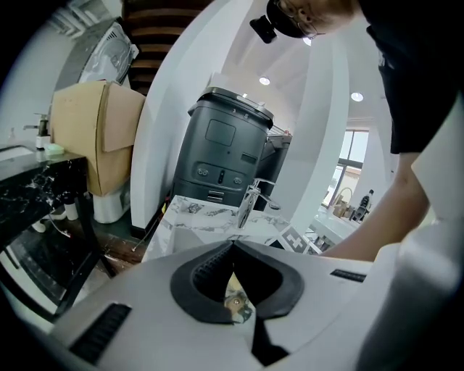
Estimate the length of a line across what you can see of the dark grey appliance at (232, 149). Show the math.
Real size ≈ 49.7 cm
Edge pixels: (184, 139), (260, 156)
Apparent size = √((260 − 184)² + (156 − 139)²) = 78 px
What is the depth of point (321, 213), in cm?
82.9
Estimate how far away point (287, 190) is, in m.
0.589
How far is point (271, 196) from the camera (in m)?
0.715
